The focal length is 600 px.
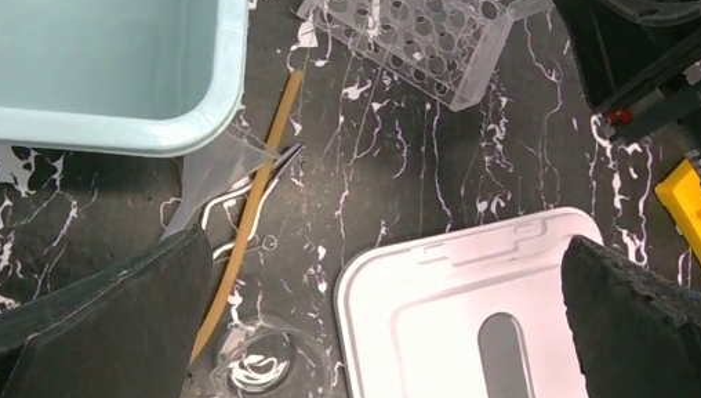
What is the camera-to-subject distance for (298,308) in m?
0.389

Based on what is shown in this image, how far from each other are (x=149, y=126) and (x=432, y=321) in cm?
24.5

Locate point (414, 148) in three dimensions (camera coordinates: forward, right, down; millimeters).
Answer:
(418, 46, -36)

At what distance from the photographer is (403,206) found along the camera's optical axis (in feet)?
1.356

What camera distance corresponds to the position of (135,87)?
13.99 inches

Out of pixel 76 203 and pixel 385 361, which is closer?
pixel 76 203

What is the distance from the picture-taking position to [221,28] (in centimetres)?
23.2

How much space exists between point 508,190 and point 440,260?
0.266 feet

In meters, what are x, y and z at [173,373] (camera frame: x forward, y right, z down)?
(0.131, -0.038, 0.037)

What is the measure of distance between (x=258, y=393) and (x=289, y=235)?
0.324ft

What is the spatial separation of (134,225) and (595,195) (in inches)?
13.38

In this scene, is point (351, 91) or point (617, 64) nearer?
point (617, 64)

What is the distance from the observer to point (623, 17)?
0.889 ft

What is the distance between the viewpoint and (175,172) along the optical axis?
0.369 metres

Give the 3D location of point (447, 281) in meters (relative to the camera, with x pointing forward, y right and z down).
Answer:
(0.407, 0.067, 0.056)

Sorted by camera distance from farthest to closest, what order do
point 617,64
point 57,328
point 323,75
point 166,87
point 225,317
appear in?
point 323,75
point 225,317
point 166,87
point 617,64
point 57,328

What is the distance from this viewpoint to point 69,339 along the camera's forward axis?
9.0cm

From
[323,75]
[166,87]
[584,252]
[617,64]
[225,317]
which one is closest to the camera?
[584,252]

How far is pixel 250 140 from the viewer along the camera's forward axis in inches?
15.01

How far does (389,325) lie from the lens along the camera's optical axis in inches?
15.51

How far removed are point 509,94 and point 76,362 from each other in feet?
1.317

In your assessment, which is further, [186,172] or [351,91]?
[351,91]

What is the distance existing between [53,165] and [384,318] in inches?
8.62
